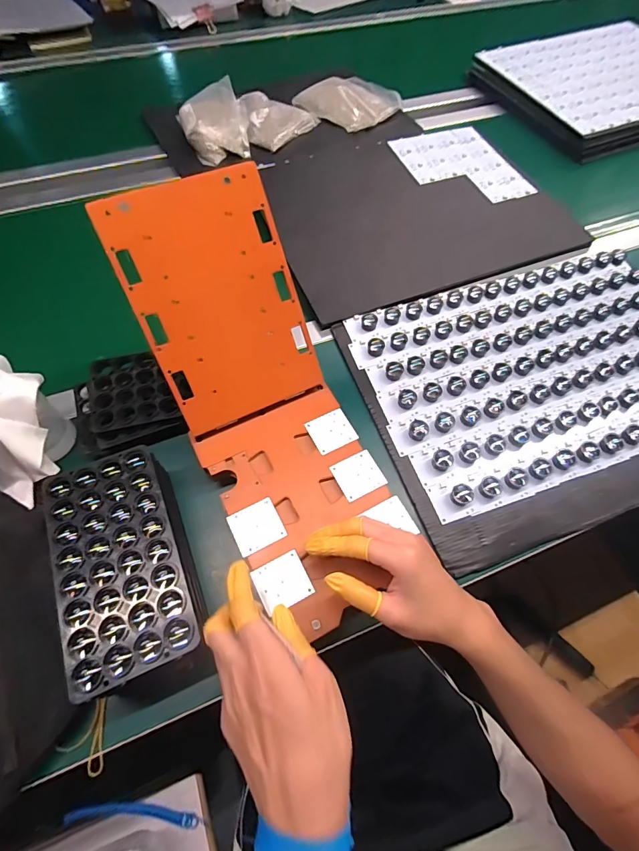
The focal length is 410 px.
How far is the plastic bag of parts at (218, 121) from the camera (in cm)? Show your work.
Endpoints: (216, 81), (249, 159)
Actual size ≈ 15.7 cm
Size in pixels = sqrt((249 - 216)^2 + (159 - 81)^2) = 85 px
Depth = focal length * actual size / size in pixels = 410 * 15.7 / 85 = 75.7 cm
